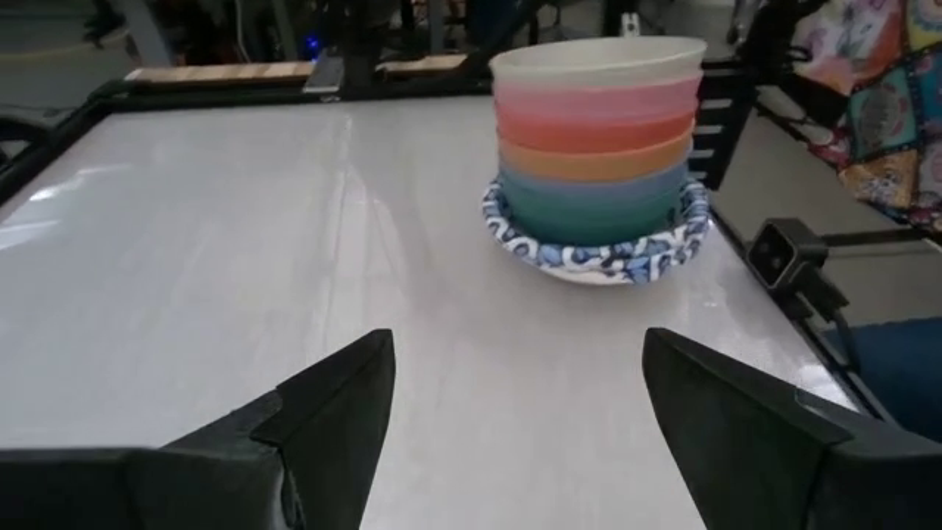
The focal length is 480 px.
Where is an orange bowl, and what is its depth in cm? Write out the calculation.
Location: (620, 164)
Edges: (506, 162), (687, 150)
Span in the image = √((687 - 506)² + (162 - 150)²) = 181 px
Physical span ≈ 13.2 cm
Distance = focal length · physical span / span in the image = 480 · 13.2 / 181 = 35.0 cm
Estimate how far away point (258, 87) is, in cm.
74.8
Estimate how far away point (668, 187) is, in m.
0.350
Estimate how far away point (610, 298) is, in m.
0.400
